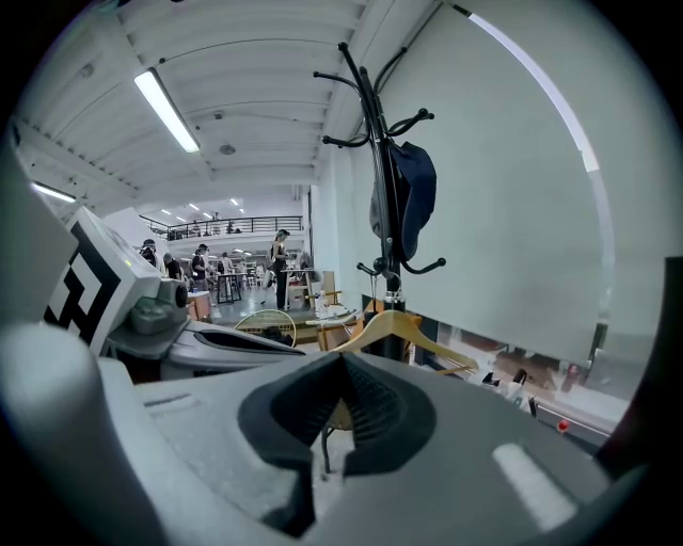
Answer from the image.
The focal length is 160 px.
- the stand @ (382, 181) observed depth: 0.318 m
- distance from camera to the point at (449, 307): 0.661 m
- the point at (360, 285) distance from viewpoint: 1.784 m
- the point at (370, 188) distance from lens: 1.371 m
